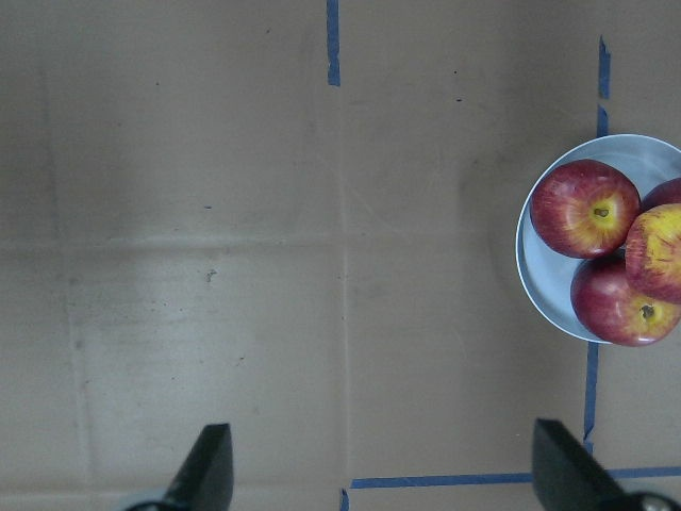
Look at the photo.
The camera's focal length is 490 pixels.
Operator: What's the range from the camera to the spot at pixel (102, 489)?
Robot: 461 millimeters
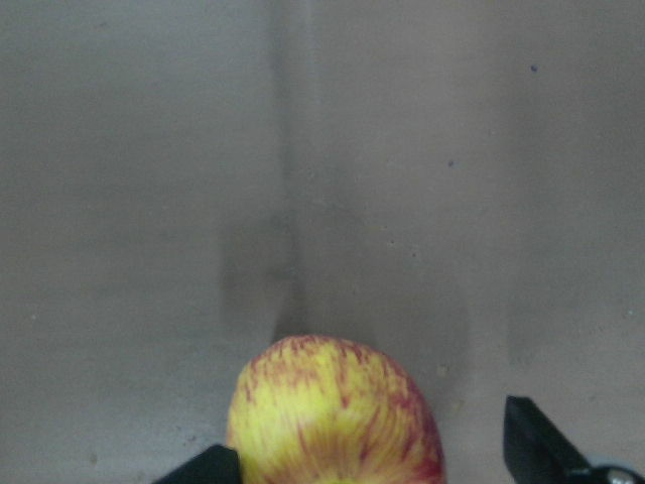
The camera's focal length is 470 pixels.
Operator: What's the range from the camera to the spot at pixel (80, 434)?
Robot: 177 millimeters
